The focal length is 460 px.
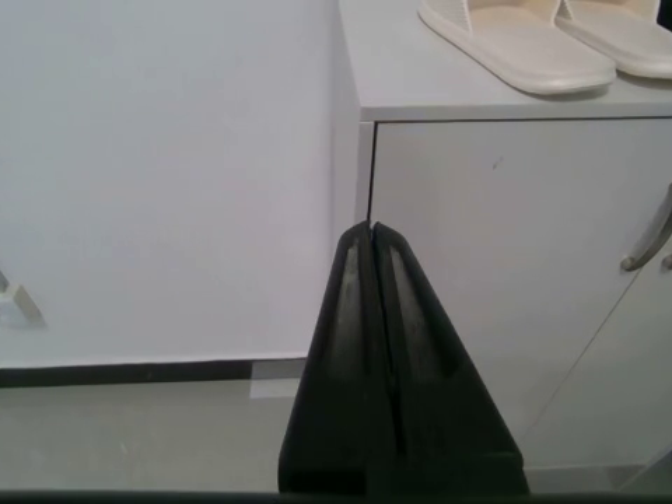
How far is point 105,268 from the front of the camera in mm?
622

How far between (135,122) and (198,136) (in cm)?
6.6

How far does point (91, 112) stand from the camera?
0.48m

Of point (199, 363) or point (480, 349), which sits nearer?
point (480, 349)

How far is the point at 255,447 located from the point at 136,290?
1.060 ft

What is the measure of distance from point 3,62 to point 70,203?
16.7 centimetres

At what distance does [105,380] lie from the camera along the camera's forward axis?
0.79 metres

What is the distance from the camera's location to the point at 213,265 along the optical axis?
63.3 cm

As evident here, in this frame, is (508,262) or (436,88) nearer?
(436,88)

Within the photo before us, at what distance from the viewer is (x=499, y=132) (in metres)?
0.25

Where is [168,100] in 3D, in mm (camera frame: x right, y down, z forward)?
(-176, -159, 476)

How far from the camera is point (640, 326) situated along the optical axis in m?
0.40

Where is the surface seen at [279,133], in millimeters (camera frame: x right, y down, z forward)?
(-64, -131, 507)

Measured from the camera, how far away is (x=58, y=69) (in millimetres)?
447

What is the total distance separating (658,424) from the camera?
550mm

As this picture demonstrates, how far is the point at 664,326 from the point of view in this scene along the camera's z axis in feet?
1.31

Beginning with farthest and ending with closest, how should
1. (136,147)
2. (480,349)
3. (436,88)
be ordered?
(136,147)
(480,349)
(436,88)

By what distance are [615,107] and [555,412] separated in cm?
37.6

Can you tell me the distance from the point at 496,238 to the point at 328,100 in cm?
26.2

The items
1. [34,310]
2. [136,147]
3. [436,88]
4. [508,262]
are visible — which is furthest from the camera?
[34,310]

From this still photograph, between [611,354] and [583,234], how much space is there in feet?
0.60

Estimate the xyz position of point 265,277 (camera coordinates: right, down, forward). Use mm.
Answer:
(-103, 38, 657)

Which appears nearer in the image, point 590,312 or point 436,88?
point 436,88
